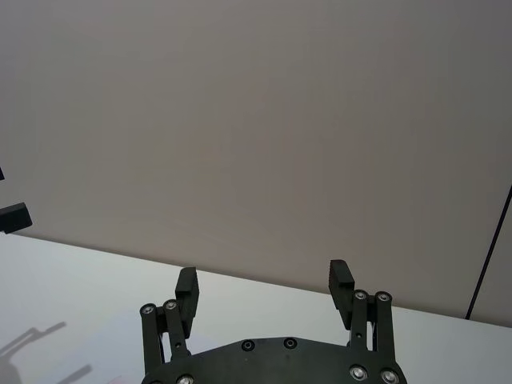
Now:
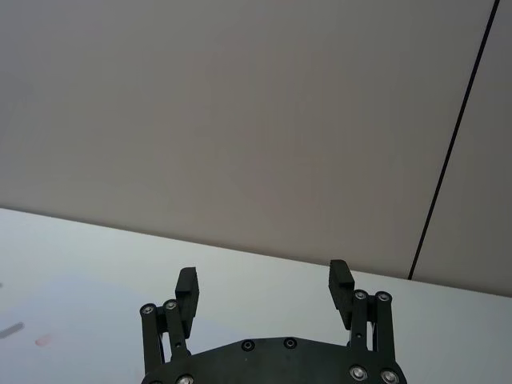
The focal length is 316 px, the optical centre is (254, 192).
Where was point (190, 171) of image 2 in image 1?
[241, 209]
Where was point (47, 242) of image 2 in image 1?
[99, 277]
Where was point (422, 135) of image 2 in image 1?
[482, 176]
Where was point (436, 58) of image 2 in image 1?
[498, 102]
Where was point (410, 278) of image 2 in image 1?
[467, 318]
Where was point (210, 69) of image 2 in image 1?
[265, 113]
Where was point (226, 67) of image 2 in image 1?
[282, 111]
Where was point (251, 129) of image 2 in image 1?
[304, 169]
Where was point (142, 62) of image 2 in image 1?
[198, 106]
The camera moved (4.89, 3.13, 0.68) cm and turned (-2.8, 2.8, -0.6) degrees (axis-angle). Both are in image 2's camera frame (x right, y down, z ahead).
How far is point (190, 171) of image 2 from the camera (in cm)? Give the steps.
Same point in image 1: (241, 209)
Lens distortion: small
Corrected for the turn = (241, 209) rotated by (2.8, -2.8, 0.6) degrees = (225, 193)
Parallax in x = 225 - 190 = 35 px
Pixels from centre = 225 - 254 = -29 px
Depth = (focal length * move right - pixels from centre * move ahead) / parallax = (316 * 4.89 - (-29) * 0.68) / 35 = (1545.24 - (-19.72)) / 35 = 1564.96 / 35 = 44.7 cm
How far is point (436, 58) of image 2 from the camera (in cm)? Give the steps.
Same point in image 1: (498, 102)
Lens distortion: small
Corrected for the turn = (498, 102) rotated by (2.8, -2.8, 0.6) degrees = (479, 91)
Parallax in x = 479 - 436 = 43 px
Pixels from centre = 479 - 254 = 225 px
Depth = (focal length * move right - pixels from centre * move ahead) / parallax = (316 * 4.89 - 225 * 0.68) / 43 = (1545.24 - 153) / 43 = 1392.24 / 43 = 32.4 cm
